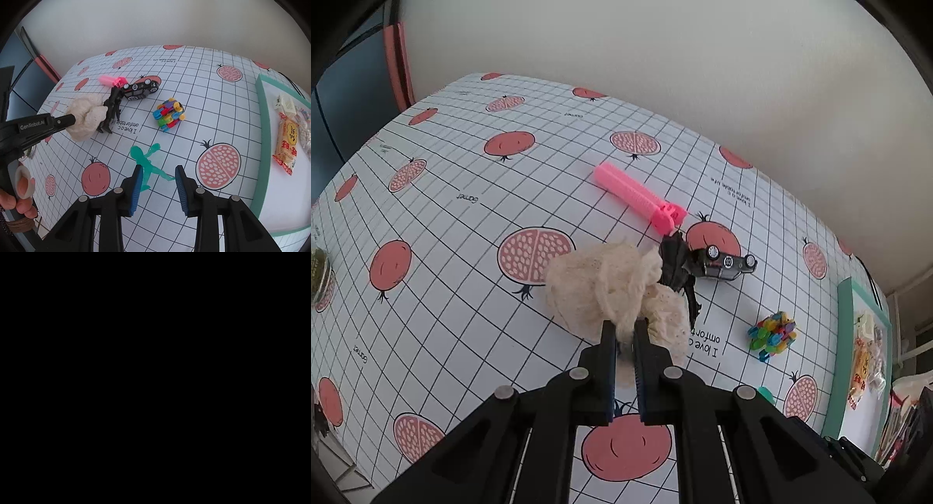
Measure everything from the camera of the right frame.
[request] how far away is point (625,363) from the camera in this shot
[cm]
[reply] 11.7 centimetres
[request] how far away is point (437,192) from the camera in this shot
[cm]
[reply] 17.6 centimetres
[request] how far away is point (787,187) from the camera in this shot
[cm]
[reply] 35.3 centimetres
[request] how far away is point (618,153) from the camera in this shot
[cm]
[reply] 24.9 centimetres
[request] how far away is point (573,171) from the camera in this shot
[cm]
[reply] 22.5 centimetres
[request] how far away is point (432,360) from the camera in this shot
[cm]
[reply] 12.0 centimetres
